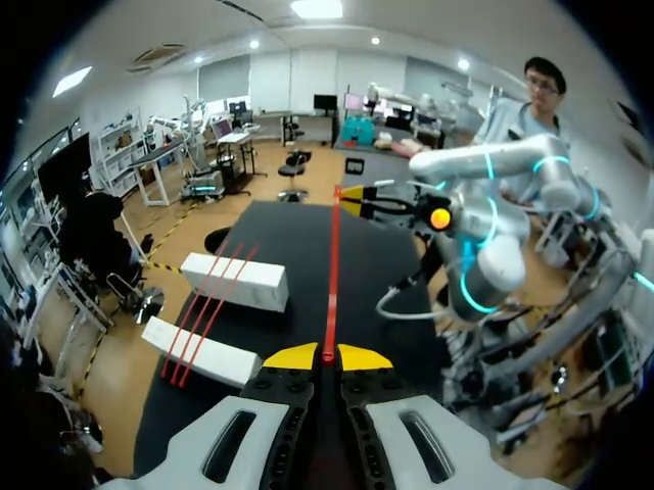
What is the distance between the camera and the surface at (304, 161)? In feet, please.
6.8 ft
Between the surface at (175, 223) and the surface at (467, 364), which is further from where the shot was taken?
The surface at (175, 223)
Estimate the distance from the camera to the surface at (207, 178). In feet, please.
7.4 ft
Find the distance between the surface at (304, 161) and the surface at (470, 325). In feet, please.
6.7 ft
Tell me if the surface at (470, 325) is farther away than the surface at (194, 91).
No
